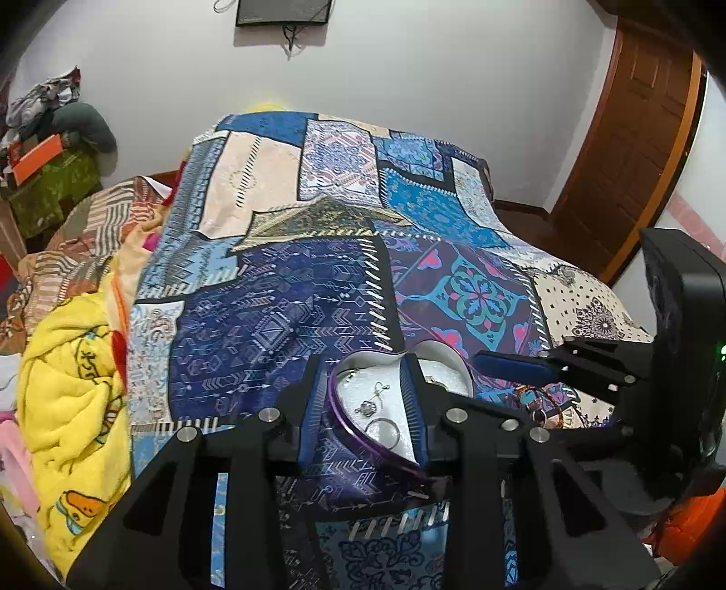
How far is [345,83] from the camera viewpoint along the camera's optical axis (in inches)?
41.38

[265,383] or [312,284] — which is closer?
[265,383]

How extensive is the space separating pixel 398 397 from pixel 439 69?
152.9 centimetres

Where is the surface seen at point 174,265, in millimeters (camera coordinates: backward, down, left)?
(-268, -31, 220)

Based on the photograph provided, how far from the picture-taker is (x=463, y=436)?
0.224 ft

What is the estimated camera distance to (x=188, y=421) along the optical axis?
174 mm

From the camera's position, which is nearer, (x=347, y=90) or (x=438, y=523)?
(x=438, y=523)

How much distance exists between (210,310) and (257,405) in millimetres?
111

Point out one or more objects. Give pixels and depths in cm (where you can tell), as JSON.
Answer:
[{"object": "patchwork bedspread", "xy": [291, 291], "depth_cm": 22.9}, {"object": "yellow blanket", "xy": [68, 386]}, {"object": "wooden door", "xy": [635, 150]}]

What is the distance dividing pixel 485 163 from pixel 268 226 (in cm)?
150.9

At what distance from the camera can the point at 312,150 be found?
22.14 inches

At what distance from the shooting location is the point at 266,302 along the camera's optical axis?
0.225m

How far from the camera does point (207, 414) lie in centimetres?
17.4

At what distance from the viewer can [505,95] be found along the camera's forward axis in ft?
3.841

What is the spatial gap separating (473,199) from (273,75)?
105.5cm

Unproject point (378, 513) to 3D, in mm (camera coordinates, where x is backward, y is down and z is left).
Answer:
(-132, 137, -9)

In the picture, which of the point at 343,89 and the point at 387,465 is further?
the point at 343,89

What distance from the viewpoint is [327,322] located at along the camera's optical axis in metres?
0.226
